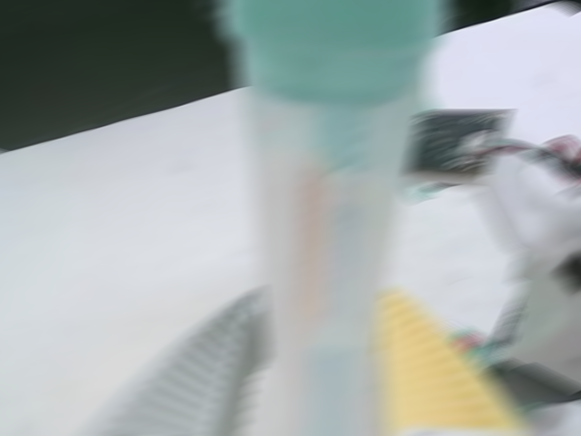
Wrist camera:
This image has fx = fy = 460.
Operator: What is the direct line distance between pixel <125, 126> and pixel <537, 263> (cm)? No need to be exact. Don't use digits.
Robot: Thirty-seven centimetres
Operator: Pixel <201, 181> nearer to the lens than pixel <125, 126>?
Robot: Yes
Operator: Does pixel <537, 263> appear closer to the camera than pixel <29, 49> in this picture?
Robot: Yes
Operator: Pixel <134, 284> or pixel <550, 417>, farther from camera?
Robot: Pixel <134, 284>
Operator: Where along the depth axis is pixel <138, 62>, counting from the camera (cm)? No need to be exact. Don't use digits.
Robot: Sixty centimetres
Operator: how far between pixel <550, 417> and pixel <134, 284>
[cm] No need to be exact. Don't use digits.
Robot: Twenty-four centimetres
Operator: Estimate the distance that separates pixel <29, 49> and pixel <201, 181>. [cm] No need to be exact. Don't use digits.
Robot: Thirty-two centimetres
